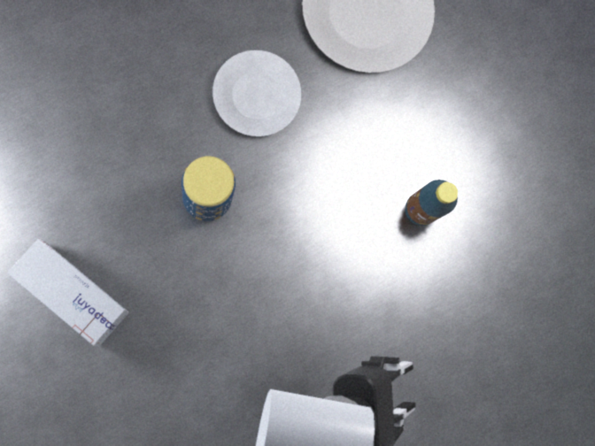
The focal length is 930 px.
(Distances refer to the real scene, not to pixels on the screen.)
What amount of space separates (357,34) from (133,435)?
732 millimetres

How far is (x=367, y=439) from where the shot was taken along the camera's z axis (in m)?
0.93

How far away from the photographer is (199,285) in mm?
1457

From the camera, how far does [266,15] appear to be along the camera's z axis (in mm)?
1529

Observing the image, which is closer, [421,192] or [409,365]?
[409,365]

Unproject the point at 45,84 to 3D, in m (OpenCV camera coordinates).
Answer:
(-0.395, -0.218, 1.473)

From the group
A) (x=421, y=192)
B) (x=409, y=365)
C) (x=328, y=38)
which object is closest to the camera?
(x=409, y=365)

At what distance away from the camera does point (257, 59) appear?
1503mm

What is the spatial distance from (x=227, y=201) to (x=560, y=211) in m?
0.57

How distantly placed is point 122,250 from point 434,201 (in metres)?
0.49

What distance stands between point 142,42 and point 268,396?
73.6cm

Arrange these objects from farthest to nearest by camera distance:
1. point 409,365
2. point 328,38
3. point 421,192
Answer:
point 328,38 > point 421,192 > point 409,365

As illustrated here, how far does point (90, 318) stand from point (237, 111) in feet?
1.32

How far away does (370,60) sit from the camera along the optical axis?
152.3cm

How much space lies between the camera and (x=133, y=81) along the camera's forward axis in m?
1.49

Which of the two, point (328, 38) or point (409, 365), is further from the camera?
point (328, 38)

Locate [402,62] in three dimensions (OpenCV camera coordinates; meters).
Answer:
(0.172, -0.263, 1.519)

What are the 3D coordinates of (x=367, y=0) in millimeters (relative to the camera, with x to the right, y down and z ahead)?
(116, -371, 1547)

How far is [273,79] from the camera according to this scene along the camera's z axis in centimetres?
151.1

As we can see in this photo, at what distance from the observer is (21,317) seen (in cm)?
142.1

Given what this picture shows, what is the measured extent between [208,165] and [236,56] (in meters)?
0.25

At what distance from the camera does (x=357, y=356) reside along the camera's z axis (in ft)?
4.82
